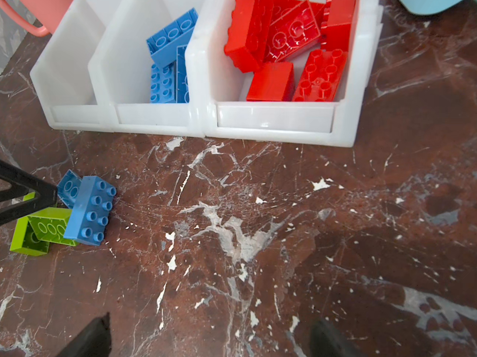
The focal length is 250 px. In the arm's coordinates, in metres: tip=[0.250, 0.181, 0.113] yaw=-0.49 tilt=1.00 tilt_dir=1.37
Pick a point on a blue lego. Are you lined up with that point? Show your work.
Blue lego: pixel (88, 220)
Where the gripper would land if it went straight down: (260, 326)
Gap right in the picture ≈ -0.158 m
Gap up in the picture ≈ 0.089 m
Picture right, in the arm's axes = (cos(yaw), sin(yaw)) = (cos(-0.49), sin(-0.49)) = (0.882, -0.471)
Picture up, in the arm's axes = (-sin(yaw), cos(yaw)) = (0.471, 0.882)
Move = gap right · picture right + gap up · picture up = -0.158 · (0.882, -0.471) + 0.089 · (0.471, 0.882) = (-0.097, 0.153) m
New position = tip + move = (0.250, 0.181) + (-0.097, 0.153) = (0.153, 0.334) m
Length of the move = √((-0.097)² + 0.153²) = 0.181 m
Lined up (within 0.02 m)? 0.181 ≥ 0.02, so no
